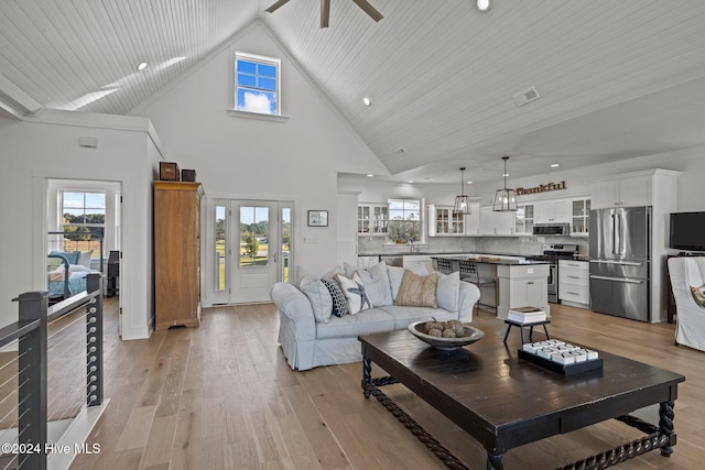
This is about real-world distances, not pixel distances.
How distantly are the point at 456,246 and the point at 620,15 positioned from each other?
7.16 meters

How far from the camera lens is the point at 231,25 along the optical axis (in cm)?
616

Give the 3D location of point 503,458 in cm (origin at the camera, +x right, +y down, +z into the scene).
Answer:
(87, 128, 214)

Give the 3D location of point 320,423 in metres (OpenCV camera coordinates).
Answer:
(-0.22, 1.28, 2.54)

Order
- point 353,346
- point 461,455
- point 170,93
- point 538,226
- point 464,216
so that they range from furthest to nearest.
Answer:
point 464,216 > point 538,226 > point 170,93 > point 353,346 > point 461,455

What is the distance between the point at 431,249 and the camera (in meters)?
9.68

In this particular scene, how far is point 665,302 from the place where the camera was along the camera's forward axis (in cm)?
564

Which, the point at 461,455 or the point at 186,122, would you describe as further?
the point at 186,122

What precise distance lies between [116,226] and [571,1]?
29.6 ft

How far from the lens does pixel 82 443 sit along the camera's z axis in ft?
7.45

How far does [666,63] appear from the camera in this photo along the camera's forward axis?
3.30 metres

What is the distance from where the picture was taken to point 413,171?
7.75 metres

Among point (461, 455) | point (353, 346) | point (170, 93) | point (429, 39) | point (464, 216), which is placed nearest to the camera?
point (461, 455)

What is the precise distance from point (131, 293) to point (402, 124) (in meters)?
4.79

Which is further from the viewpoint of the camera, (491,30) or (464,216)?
(464,216)

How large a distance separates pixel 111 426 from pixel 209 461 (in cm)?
88

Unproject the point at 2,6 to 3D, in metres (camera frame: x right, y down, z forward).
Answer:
(-2.68, -1.75, 2.86)

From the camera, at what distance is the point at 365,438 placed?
2.36m

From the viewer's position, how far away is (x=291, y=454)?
7.20 ft

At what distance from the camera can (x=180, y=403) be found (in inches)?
111

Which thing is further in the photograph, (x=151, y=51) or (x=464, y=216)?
(x=464, y=216)

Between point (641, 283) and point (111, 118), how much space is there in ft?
24.9

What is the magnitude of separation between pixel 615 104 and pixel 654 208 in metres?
2.63
